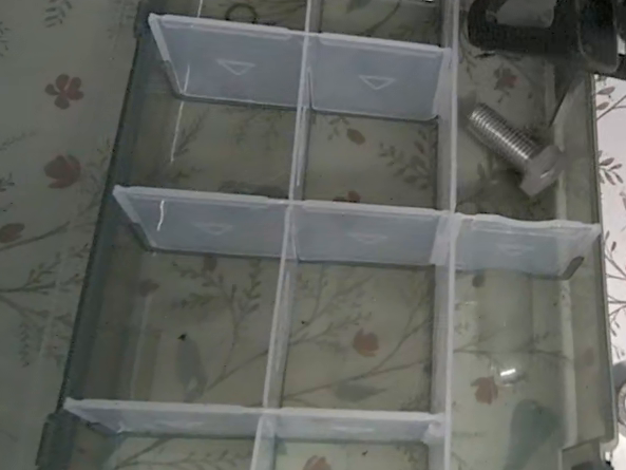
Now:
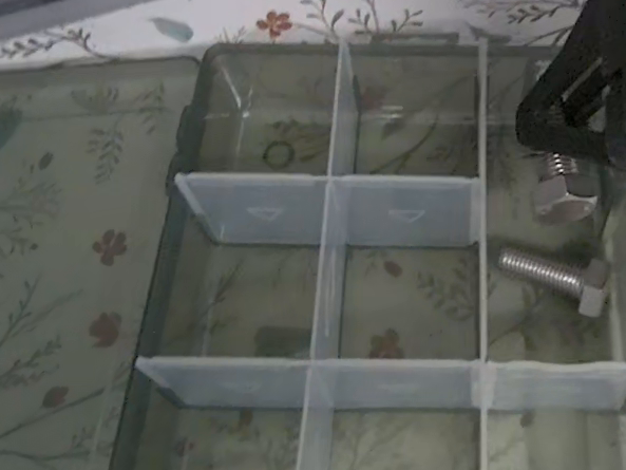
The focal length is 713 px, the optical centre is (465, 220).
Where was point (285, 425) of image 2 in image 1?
[250, 271]
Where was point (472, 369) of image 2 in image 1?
[440, 219]
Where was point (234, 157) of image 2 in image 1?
[198, 13]
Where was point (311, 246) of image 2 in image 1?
[281, 103]
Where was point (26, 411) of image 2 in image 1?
out of view
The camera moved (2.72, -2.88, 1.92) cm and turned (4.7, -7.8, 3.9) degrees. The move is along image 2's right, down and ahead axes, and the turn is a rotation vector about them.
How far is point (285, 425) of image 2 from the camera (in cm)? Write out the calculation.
Same point in image 1: (250, 271)
Lens distortion: small, but non-square pixels can throw off triangulation
Depth by eye ≈ 30.4 cm
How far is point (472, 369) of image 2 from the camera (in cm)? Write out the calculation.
Same point in image 1: (440, 219)
Lens distortion: small, but non-square pixels can throw off triangulation
Depth by eye ≈ 25.7 cm
